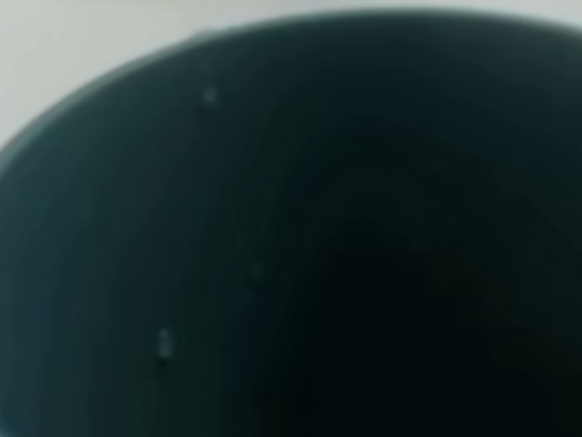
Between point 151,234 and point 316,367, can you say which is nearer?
point 151,234

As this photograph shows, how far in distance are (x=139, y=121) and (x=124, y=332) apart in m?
0.03

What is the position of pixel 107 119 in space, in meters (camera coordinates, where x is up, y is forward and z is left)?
(0.012, 0.117, 0.023)

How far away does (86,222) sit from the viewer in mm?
117

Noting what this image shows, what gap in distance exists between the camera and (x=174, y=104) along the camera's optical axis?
0.409 ft

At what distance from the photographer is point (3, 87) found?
349 mm

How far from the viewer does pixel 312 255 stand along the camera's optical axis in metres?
0.15

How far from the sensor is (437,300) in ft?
0.49

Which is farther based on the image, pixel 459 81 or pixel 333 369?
pixel 333 369

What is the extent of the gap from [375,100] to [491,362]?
0.163 feet

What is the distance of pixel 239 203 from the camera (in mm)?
139

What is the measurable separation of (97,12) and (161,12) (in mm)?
25

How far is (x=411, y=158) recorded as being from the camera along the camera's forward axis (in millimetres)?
138

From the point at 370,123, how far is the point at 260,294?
0.111 feet

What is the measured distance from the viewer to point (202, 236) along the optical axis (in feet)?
0.45

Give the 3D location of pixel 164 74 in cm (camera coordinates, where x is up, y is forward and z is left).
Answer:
(1.8, 12.2, 1.6)

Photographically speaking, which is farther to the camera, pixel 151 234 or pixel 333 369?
pixel 333 369

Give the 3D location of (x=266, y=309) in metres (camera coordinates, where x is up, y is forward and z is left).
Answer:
(-0.015, 0.151, 0.004)

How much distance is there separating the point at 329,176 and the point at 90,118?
41 millimetres

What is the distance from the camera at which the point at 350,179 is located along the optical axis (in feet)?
0.47

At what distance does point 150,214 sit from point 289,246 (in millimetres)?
28
